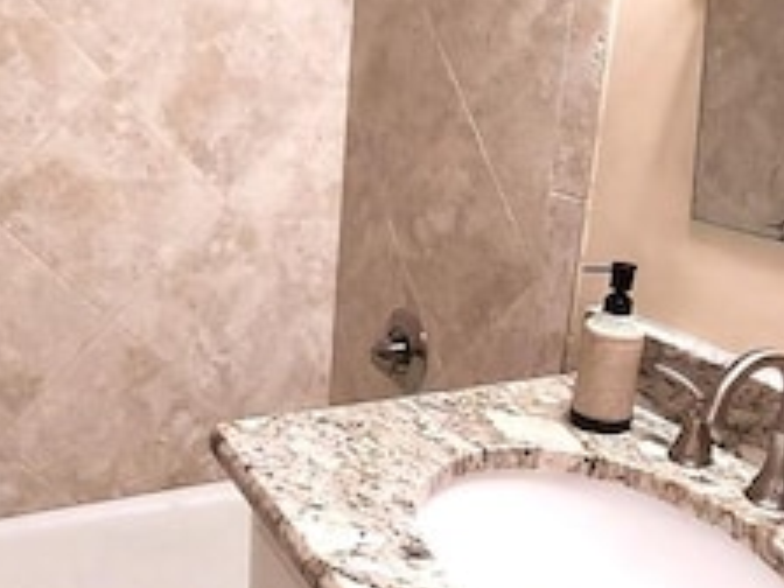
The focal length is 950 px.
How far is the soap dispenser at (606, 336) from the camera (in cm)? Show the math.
Edge pixels: (622, 260), (598, 432)
Actual size ≈ 18.6 cm
Size in the image = √((622 - 598)² + (432 - 260)²) = 174 px
Distance from the camera = focal length × actual size / size in the image = 950 × 18.6 / 174 = 101.6 cm
